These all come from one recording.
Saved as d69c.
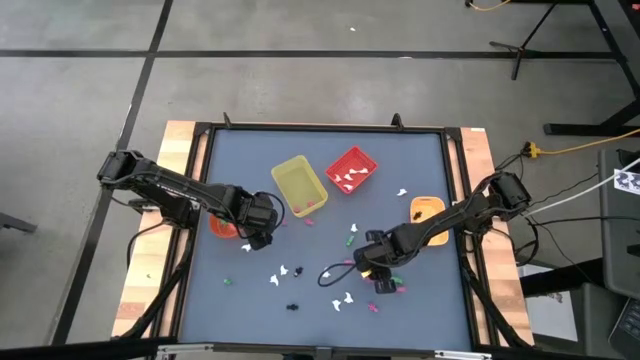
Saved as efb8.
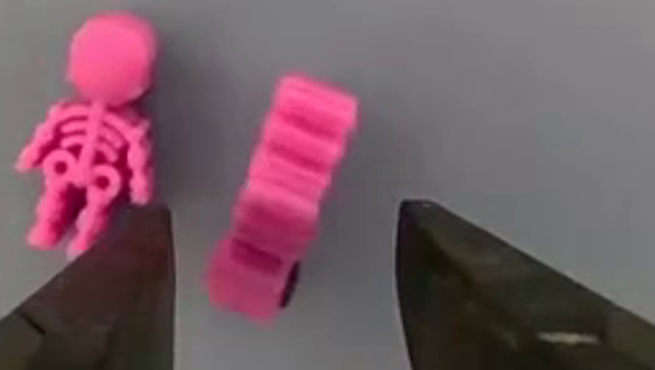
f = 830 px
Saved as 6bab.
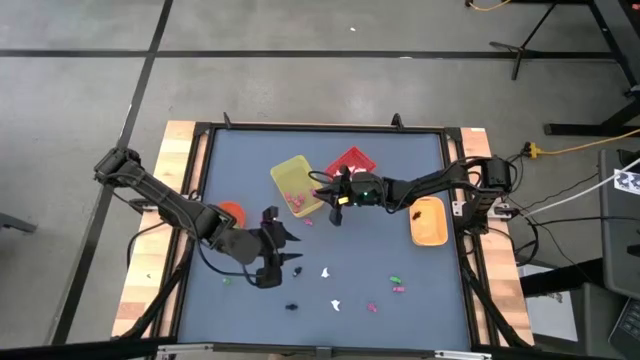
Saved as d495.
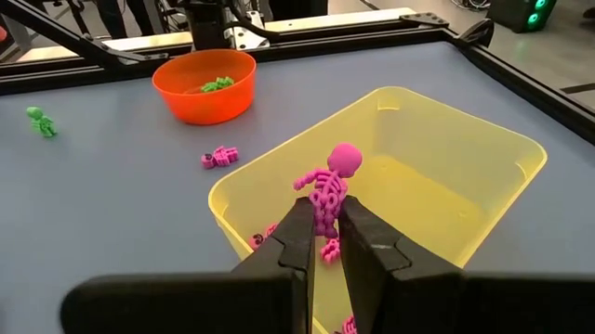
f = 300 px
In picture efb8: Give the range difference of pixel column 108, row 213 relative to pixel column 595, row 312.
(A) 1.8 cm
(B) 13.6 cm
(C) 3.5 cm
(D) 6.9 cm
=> (C)
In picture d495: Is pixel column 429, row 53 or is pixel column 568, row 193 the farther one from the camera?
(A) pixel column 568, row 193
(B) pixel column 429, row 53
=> (B)
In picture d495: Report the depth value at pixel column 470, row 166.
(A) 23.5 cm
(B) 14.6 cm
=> (A)
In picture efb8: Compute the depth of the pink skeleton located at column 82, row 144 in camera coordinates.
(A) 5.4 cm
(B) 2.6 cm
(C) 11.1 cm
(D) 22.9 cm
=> (C)
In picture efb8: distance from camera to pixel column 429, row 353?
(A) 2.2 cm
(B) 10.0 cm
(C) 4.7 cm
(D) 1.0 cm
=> (B)
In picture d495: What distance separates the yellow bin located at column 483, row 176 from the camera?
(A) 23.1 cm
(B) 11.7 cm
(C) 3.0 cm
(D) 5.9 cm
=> (A)
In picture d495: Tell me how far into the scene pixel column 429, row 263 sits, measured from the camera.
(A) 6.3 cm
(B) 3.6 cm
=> (A)
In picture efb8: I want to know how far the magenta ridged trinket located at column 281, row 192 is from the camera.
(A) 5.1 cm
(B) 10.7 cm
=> (B)
